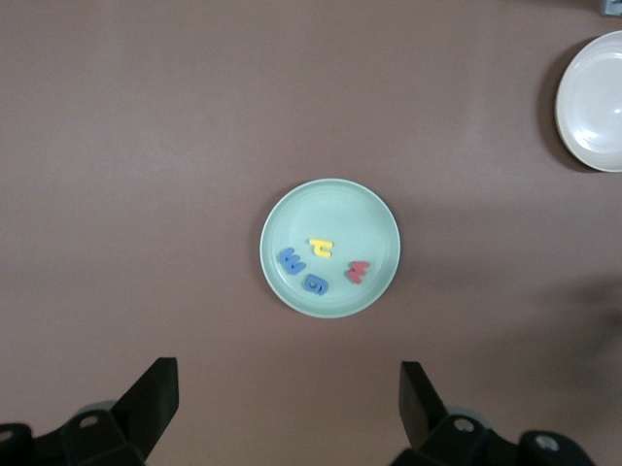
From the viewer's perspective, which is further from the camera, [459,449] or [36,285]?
[36,285]

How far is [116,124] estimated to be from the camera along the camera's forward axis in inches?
19.96

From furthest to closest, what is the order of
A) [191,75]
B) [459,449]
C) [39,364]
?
[39,364] → [191,75] → [459,449]

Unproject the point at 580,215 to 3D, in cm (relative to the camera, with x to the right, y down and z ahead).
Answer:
(42.0, -3.5, 58.7)

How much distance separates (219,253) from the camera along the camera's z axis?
54.4 cm

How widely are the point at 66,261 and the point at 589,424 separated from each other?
0.877 m

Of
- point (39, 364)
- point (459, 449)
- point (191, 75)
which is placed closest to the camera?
point (459, 449)

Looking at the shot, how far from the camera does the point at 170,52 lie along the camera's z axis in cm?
50.1

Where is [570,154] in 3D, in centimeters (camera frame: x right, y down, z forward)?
(39.2, -12.6, 57.2)

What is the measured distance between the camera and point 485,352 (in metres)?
0.605

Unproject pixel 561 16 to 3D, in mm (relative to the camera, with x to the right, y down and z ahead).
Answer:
(358, -320, 541)

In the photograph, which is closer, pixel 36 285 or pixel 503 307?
pixel 36 285

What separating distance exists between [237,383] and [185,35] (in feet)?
1.650

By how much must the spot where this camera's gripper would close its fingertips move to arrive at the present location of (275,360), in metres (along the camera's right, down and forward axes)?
(-0.048, 0.126, 0.409)

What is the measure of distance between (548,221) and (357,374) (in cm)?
38.3

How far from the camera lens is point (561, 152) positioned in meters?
0.570

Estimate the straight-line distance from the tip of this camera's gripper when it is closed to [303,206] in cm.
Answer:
39.1

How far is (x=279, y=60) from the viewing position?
1.689ft

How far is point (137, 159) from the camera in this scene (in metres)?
0.516

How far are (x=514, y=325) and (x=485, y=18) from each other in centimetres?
46.6

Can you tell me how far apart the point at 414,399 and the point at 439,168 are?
481mm

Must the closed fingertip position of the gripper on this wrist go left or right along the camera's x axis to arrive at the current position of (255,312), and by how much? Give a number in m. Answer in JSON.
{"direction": "left", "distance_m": 0.077}

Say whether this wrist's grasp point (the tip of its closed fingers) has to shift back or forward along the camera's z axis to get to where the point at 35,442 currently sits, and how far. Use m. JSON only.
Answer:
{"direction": "back", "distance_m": 0.062}

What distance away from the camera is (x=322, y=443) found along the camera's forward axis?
1.967 ft

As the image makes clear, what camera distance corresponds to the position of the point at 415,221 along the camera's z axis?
0.564 meters

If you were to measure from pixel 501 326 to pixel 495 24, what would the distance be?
0.455 metres

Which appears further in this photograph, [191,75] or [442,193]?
[442,193]
